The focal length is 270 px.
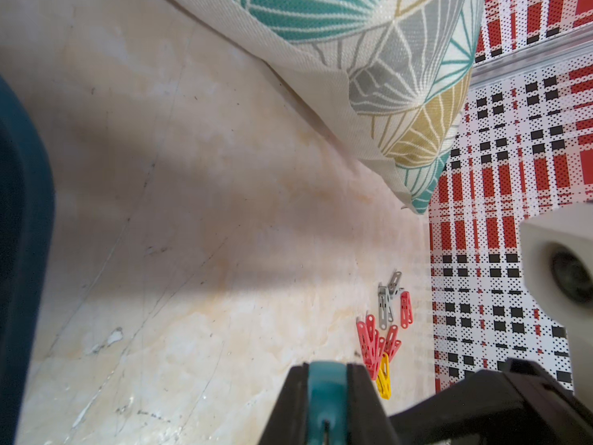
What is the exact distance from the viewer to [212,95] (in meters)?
0.203

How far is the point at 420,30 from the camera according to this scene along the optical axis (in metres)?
0.144

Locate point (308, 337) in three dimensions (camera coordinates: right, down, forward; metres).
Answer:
(0.013, 0.104, 0.262)

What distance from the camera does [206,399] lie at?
18.1 centimetres

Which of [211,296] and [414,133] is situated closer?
[211,296]

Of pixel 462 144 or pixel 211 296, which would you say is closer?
pixel 211 296

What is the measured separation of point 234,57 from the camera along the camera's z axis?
219 millimetres

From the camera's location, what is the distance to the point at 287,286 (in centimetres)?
24.6

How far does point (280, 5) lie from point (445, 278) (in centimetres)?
68.6

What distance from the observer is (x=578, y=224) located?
0.067 meters

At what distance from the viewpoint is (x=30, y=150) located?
3.18 inches

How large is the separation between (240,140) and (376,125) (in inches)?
4.17

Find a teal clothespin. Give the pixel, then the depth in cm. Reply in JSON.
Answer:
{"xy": [326, 388], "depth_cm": 8.0}

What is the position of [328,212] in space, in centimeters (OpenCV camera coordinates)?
(3.8, -1.0, 30.3)

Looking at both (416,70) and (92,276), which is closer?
(92,276)

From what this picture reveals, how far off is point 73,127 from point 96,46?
4.3cm

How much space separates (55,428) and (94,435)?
0.054 feet

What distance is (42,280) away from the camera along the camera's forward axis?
81 millimetres
